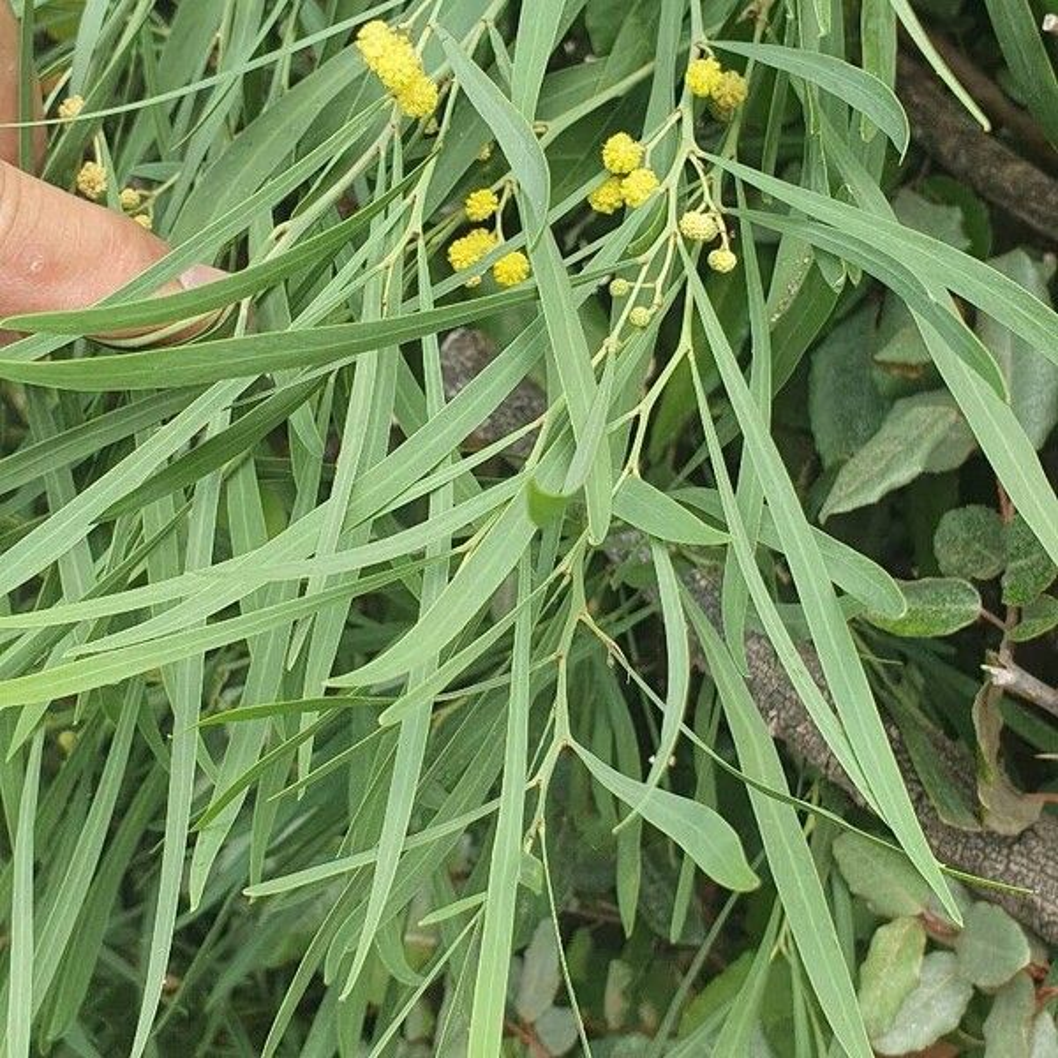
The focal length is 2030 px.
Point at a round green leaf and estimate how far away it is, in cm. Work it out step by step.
Pixel: (928, 1007)
Edge pixels: (894, 1053), (958, 965)
Apparent size = sqrt((958 - 894)^2 + (1053 - 965)^2) = 109 px
Real size: about 2.3 cm
Depth = focal length * real size / apparent size = 2030 * 2.3 / 109 = 42.8 cm
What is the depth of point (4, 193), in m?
0.365
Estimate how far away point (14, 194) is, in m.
0.366
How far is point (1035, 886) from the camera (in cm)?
41.9
